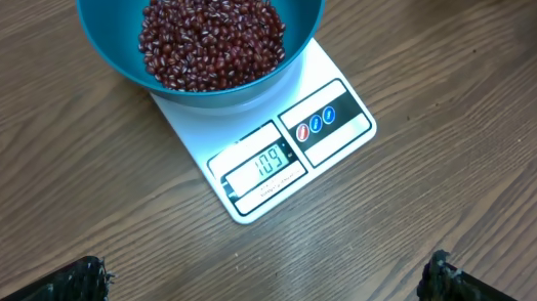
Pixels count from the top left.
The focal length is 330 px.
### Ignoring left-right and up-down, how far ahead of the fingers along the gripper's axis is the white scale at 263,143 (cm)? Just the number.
19.0

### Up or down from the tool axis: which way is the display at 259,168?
down

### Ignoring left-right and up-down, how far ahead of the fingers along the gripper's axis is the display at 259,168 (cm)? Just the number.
17.8

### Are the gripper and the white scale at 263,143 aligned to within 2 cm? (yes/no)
no

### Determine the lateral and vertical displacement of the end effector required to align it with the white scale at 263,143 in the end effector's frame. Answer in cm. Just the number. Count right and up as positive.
-0.4, -4.1

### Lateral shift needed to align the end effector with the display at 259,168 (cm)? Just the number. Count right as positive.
-0.7

